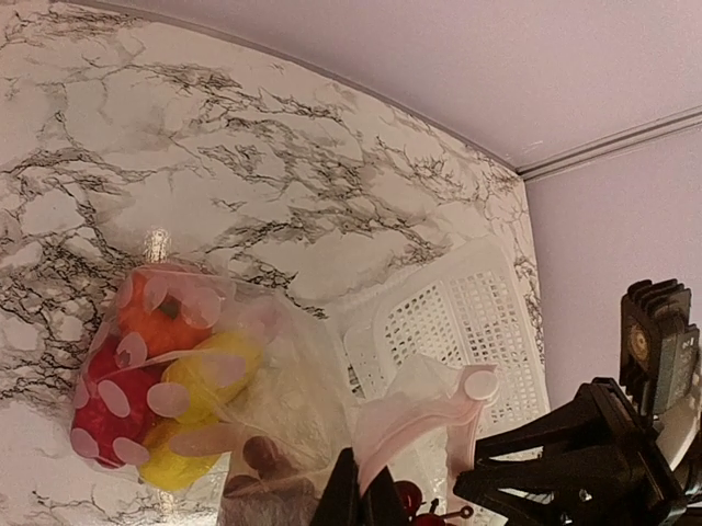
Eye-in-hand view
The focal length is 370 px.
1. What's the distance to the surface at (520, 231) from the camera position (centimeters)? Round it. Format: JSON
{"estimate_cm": 73}
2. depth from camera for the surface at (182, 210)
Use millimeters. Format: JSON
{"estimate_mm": 315}
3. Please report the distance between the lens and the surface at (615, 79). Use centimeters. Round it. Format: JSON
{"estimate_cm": 46}
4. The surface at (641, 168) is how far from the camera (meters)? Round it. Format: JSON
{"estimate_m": 0.61}
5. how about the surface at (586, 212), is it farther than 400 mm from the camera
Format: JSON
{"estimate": true}
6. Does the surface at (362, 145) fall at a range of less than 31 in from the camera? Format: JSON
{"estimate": true}
